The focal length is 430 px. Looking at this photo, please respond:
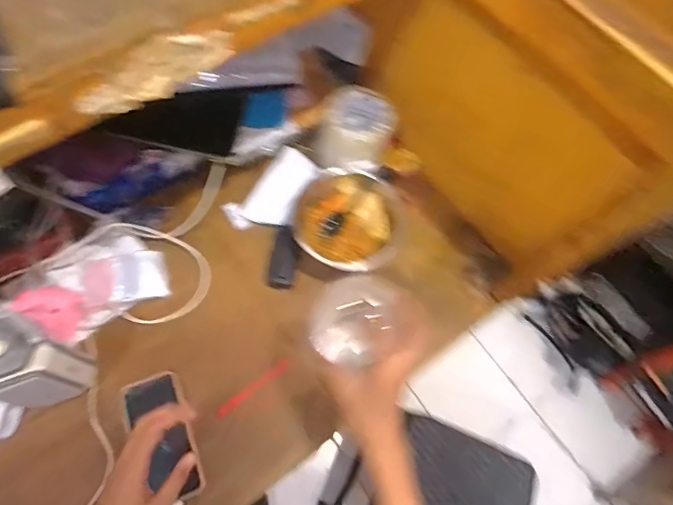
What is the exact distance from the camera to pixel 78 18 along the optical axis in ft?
1.103

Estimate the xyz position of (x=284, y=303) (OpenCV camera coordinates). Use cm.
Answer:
(-8.7, 8.3, 68.7)

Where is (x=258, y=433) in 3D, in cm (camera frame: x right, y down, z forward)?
(-11.9, 27.3, 63.2)

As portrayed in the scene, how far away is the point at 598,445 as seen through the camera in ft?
4.966

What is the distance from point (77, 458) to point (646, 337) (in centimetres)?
156.1

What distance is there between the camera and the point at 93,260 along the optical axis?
2.096 ft

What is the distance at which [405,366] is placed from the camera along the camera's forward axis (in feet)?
1.396

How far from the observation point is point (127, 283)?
632mm

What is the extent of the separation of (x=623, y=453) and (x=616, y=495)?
0.141 meters

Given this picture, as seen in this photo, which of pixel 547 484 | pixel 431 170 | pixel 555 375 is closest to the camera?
pixel 431 170

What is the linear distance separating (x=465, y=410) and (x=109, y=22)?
1.482m

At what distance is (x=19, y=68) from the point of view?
0.303m

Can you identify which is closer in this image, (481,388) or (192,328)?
(192,328)

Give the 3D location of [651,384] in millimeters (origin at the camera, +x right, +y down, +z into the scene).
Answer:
(952, 404, 1405)

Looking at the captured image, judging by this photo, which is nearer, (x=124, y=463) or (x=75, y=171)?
(x=124, y=463)

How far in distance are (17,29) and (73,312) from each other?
0.426 metres

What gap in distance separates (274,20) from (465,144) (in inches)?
16.38

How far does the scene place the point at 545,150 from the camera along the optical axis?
1.984 ft

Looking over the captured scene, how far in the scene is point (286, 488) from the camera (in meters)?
1.322

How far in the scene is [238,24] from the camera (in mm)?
391

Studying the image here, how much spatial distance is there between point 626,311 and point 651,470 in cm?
48.3

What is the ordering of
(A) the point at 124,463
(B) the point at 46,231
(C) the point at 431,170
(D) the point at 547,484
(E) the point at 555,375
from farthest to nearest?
(E) the point at 555,375 → (D) the point at 547,484 → (C) the point at 431,170 → (B) the point at 46,231 → (A) the point at 124,463

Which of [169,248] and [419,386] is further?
[419,386]
